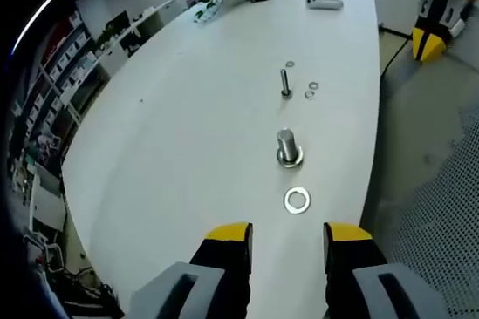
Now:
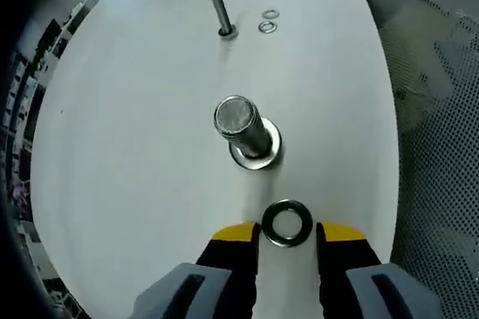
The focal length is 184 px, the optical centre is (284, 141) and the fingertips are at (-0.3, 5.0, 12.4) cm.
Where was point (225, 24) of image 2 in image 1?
[285, 89]
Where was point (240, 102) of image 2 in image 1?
[288, 131]
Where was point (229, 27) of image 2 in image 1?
[288, 91]
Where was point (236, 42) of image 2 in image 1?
[290, 101]
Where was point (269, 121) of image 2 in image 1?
[299, 146]
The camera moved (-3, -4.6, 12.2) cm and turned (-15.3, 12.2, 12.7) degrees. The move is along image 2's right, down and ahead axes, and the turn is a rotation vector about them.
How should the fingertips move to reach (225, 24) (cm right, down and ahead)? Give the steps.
In image 1: (285, 89)
Lens distortion: too large to triangulate
Estimated depth ~ 15.0 cm
Right of the camera ~ -5.9 cm
Down from the camera ~ -11.6 cm
From the fingertips = (right, down, depth) - fingertips = (-5.9, -11.6, 15.0) - (-0.3, 5.0, 12.4) = (-5.6, -16.6, 2.6) cm
Is that point where the fingertips would close? no
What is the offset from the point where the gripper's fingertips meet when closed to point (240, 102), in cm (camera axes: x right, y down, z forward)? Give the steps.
In image 1: (288, 131)
Lens distortion: small
Without the rotation = (288, 131) rotated by (15.3, -12.2, -12.7) degrees = (239, 83)
Disparity in y = 83 - 102 = -19 px
Pixels from centre = 83 - 141 = -58 px
Depth = (focal length * move down - pixels from centre * move ahead) / disparity = (184 * (-4.6) - (-58) * 12.2) / (-19) = (-846.4 - (-707.6)) / (-19) = -138.8 / (-19) = 7.3 cm
Right of the camera = (x - centre x) * depth / focal length = (240 - 284) * 7.3 / 184 = -1.7 cm
Down from the camera = (y - centre y) * depth / focal length = (102 - 141) * 7.3 / 184 = -1.5 cm
From the fingertips = (right, down, depth) - fingertips = (-1.7, -1.5, 7.3) - (-0.3, 5.0, 12.4) = (-1.4, -6.5, -5.1) cm
Is that point where the fingertips would close? no
